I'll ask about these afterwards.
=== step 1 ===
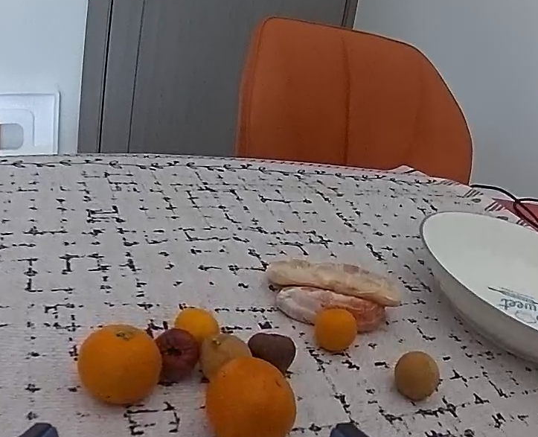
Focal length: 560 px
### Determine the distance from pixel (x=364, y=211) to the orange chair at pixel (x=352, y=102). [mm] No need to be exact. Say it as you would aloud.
Four hundred eighty-four millimetres.

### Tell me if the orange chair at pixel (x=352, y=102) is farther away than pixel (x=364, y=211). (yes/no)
Yes.

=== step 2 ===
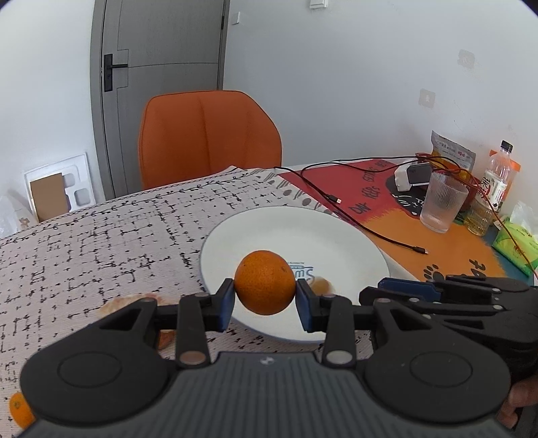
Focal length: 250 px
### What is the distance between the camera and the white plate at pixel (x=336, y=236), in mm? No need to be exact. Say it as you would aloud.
Three hundred twenty-one millimetres.

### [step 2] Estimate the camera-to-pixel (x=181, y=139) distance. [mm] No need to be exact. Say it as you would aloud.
Six hundred fifty-four millimetres.

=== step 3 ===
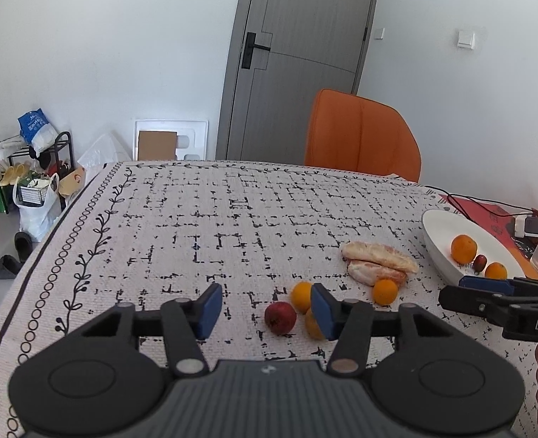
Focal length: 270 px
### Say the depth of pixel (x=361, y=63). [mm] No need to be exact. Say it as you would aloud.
One thousand four hundred ninety-six millimetres.

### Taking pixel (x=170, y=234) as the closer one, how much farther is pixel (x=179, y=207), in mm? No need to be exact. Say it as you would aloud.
Forty-six millimetres.

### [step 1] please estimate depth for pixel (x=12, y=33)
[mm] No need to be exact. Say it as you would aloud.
One thousand four hundred eighty-eight millimetres.

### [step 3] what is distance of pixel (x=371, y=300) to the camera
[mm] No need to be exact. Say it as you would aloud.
Two hundred thirty-four millimetres.

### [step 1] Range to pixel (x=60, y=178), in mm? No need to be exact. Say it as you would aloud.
Four hundred seventy-six millimetres.

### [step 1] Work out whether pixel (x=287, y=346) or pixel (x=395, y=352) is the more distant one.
Pixel (x=395, y=352).

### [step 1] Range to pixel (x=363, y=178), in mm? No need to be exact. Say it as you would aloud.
Six hundred twenty-nine millimetres.

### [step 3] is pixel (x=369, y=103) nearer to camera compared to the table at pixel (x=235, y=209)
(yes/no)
No.

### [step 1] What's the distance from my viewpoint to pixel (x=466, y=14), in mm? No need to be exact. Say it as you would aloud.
One thousand three hundred fifty-nine millimetres.

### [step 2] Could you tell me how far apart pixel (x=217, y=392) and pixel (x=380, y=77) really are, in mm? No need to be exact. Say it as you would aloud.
Nine hundred forty-five millimetres.

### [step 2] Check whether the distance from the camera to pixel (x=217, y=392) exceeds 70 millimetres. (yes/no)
No.

